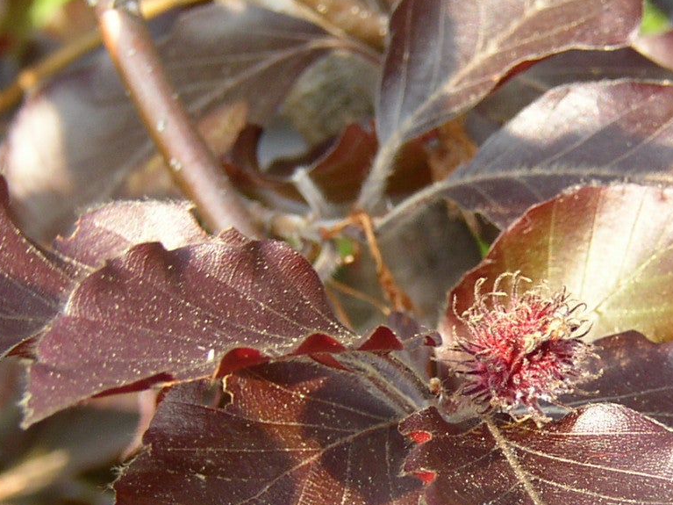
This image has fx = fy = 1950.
### The spiky beech nut husk located at (518, 348) — depth? Report lengths in centimeters.
21.9 cm.

### Need depth of the surface at (283, 465) from the camera. Report lengths in centimeters.
Roughly 21.5 cm.

### Kindly provide the distance between the surface at (530, 323) and the spiky beech nut husk located at (518, 348). Report lengths in centimeters.
Best guess: 0.3 cm.

### depth of the surface at (624, 302)
Report lengths in centimeters.
Somewhere near 22.7 cm.

### Let me know the depth of the surface at (648, 140). Report lengths in centimeters.
Close to 24.5 cm.

### Report the depth value at the surface at (530, 323). Report lengths in centimeters.
21.9 cm from the camera.

